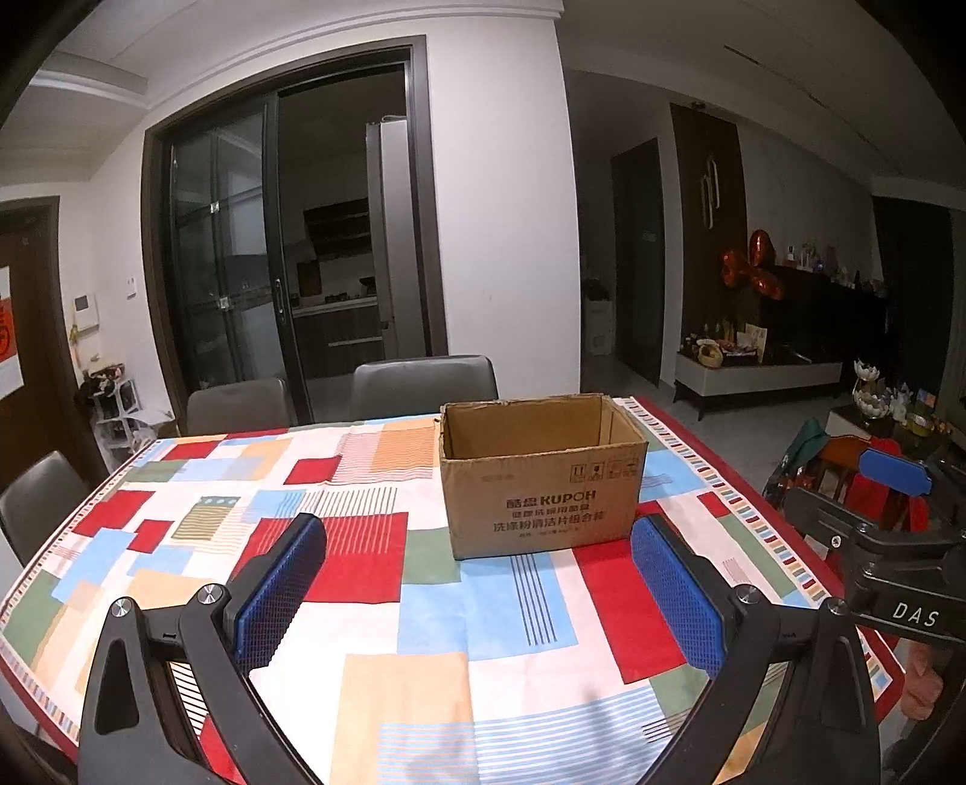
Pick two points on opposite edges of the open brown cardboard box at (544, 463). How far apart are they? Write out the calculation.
True size: about 20.6 cm
Opposite edges: (538, 398), (553, 550)
Size in the image = sqrt((553 - 538)^2 + (550 - 398)^2) = 153 px
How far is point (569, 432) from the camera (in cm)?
53.1
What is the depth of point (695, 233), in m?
2.104
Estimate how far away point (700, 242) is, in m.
2.129
